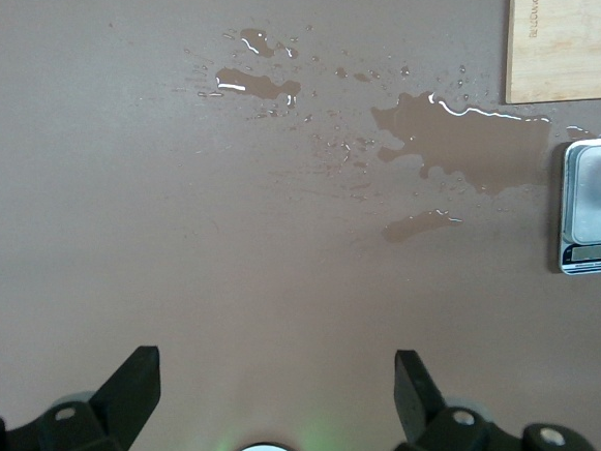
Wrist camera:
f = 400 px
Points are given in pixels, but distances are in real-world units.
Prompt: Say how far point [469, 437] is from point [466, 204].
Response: 0.555 m.

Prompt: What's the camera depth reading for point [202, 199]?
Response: 0.601 m.

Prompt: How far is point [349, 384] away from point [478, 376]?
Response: 0.219 m.

